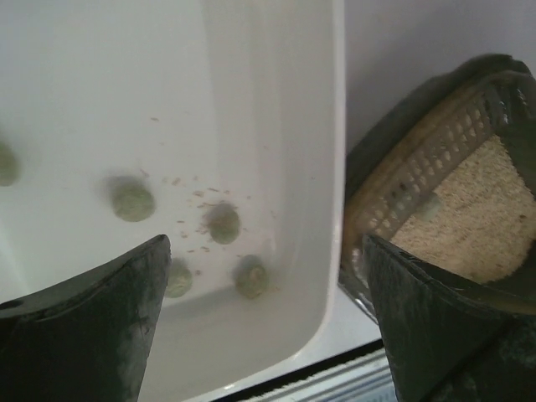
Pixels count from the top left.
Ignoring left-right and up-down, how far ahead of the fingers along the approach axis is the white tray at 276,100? 165 millimetres
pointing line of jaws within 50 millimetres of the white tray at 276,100 yes
